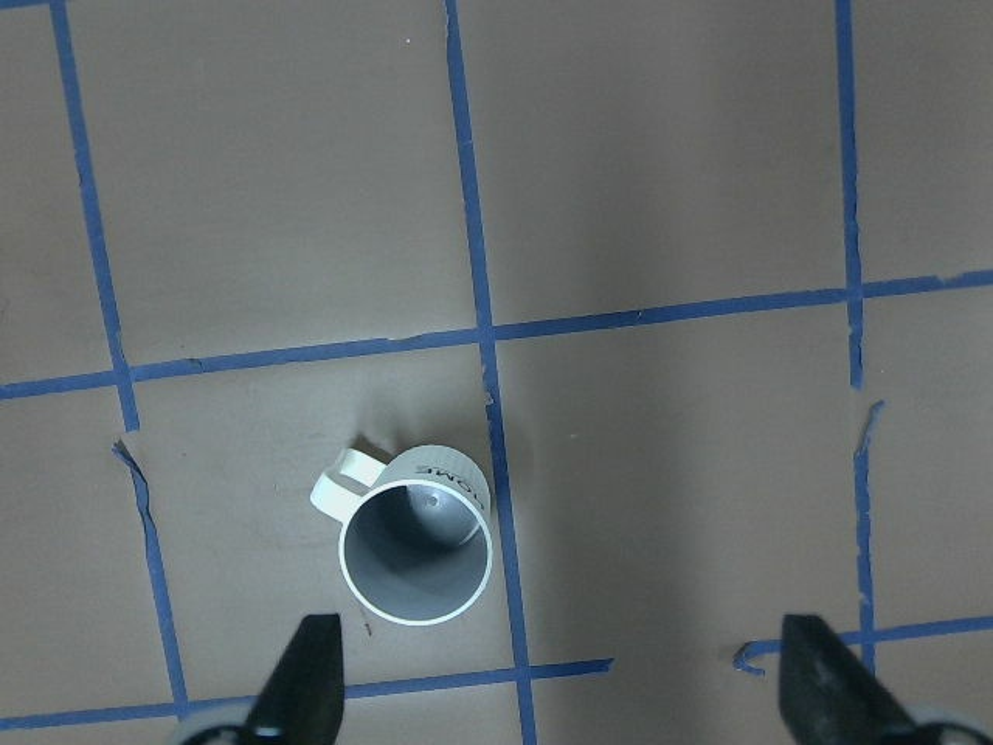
Determine the axial distance between the fingertips and the cup @ (415, 542). Measure in millimeters. Just the number.
Answer: 285
do i go right to grab the cup @ (415, 542)? Answer yes or no.
Answer: no
